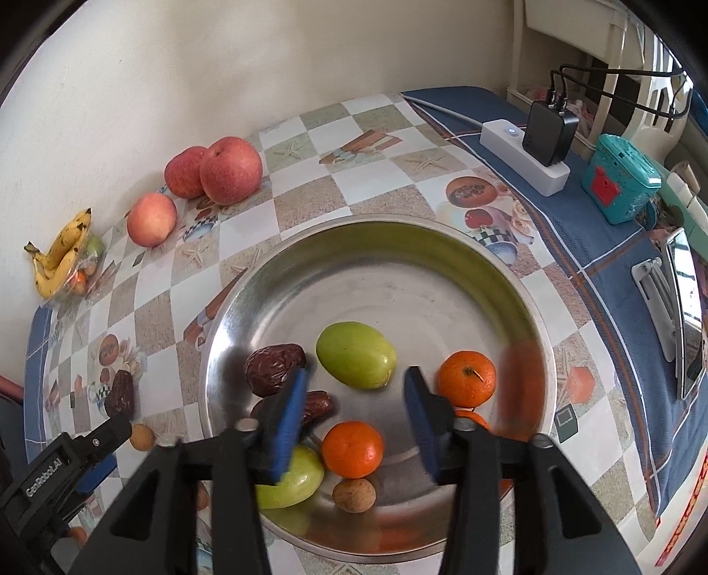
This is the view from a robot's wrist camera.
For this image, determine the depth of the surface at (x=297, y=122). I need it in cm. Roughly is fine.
Approximately 34 centimeters
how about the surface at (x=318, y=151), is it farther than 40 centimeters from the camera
Nope
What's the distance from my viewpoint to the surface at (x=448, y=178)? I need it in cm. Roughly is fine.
Approximately 24 centimeters
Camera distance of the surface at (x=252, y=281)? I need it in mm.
Approximately 197 millimeters
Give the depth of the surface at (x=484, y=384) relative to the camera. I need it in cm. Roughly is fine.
Approximately 14 centimeters
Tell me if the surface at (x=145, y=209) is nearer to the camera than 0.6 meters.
Yep
